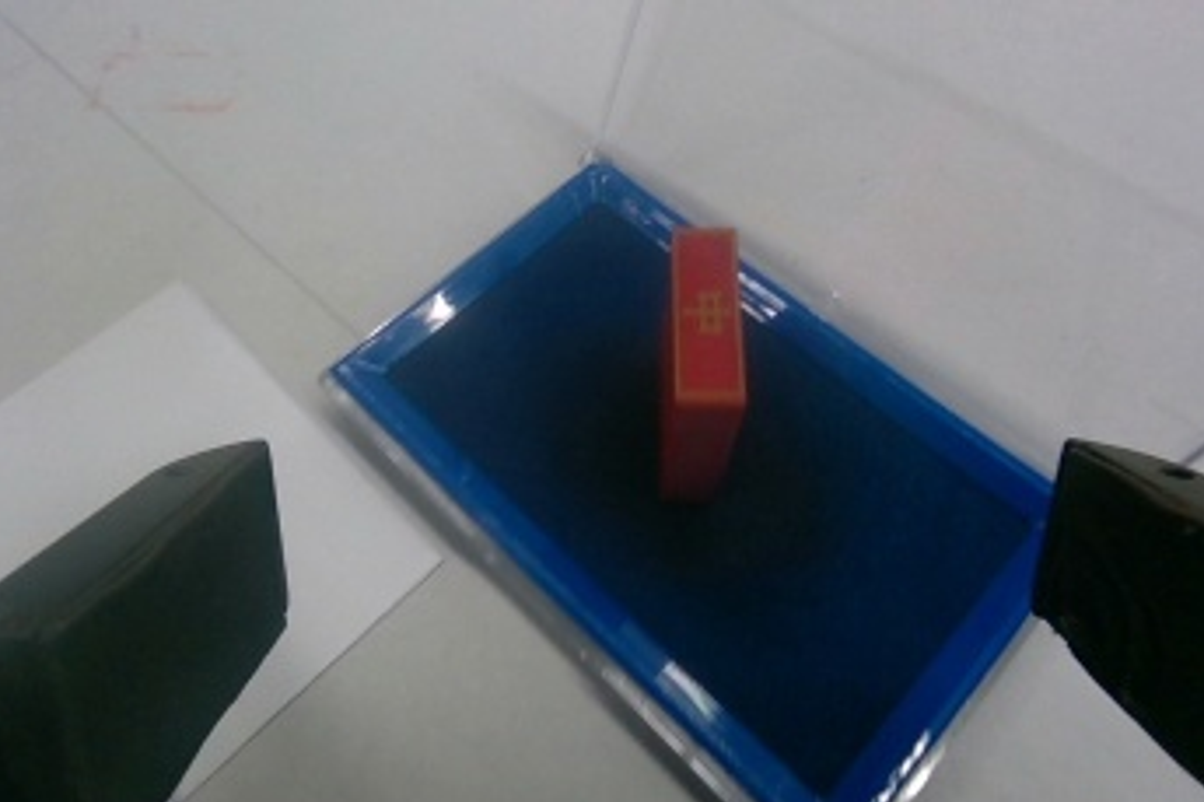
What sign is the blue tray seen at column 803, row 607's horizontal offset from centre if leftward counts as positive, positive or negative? Negative
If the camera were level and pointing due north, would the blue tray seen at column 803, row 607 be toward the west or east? East
